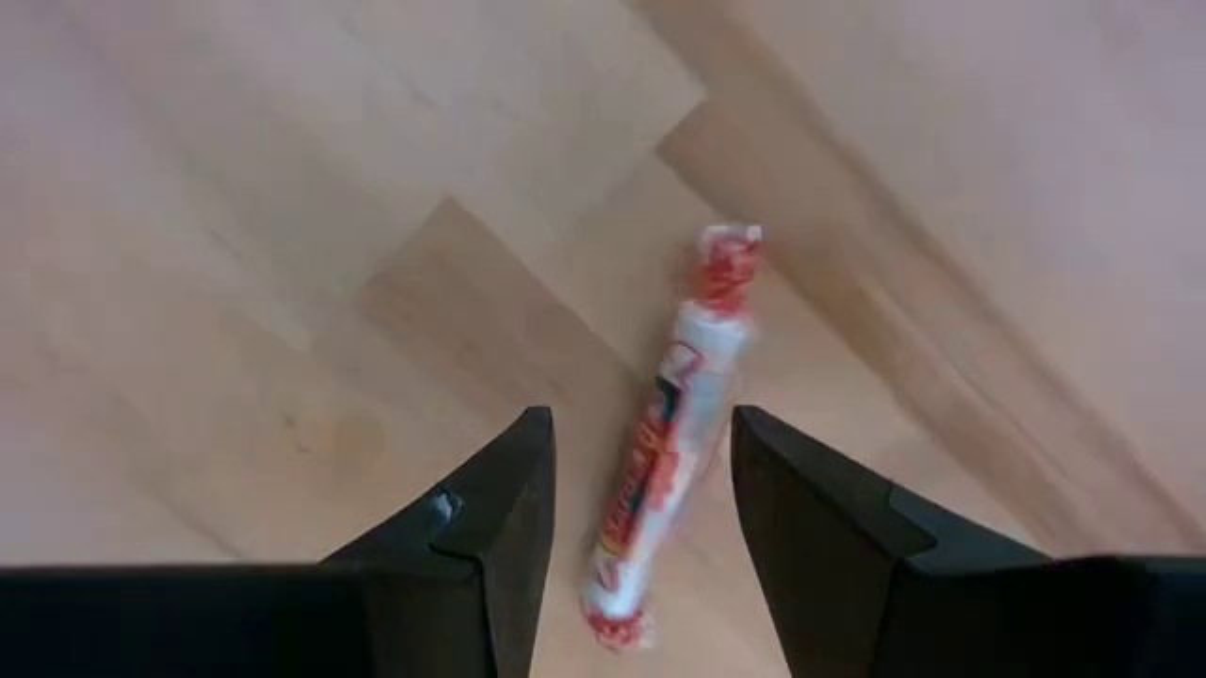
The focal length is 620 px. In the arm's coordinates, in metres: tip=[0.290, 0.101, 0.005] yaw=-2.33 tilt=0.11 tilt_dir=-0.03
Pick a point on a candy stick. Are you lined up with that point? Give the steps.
Candy stick: at (664, 452)
Where the gripper would land: (658, 423)
Gap right in the picture ≈ 0.001 m
Gap up in the picture ≈ -0.006 m
Picture right, in the arm's axes = (cos(yaw), sin(yaw)) = (cos(-2.33), sin(-2.33)) = (-0.688, -0.725)
Picture up, in the arm's axes = (-sin(yaw), cos(yaw)) = (0.725, -0.688)
Move = gap right * picture right + gap up * picture up = 0.001 * (-0.688, -0.725) + (-0.006) * (0.725, -0.688) = (-0.005, 0.003) m
Goal = tip + move = (0.290, 0.101) + (-0.005, 0.003) = (0.285, 0.104) m
Distance to move = sqrt((-0.005)^2 + 0.003^2) = 0.006 m
Lined up (within 0.02 m)? 0.006 < 0.02, so yes
